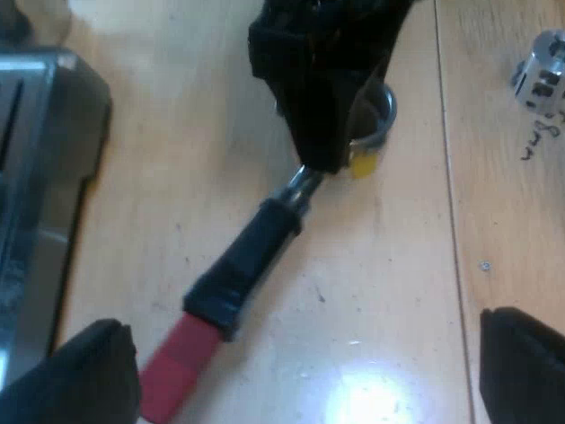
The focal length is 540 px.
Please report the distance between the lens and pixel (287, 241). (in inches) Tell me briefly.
Maybe 11.1 inches.
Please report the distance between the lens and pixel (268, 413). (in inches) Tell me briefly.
Maybe 11.8 inches.
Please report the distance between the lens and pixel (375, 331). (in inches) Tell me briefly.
Maybe 12.3 inches.
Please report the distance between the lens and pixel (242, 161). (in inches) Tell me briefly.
Maybe 14.8 inches.
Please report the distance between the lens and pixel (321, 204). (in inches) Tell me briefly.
Maybe 14.0 inches.
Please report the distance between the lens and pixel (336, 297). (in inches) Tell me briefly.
Maybe 12.8 inches.
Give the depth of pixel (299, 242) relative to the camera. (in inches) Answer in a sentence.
It's roughly 13.5 inches from the lens.
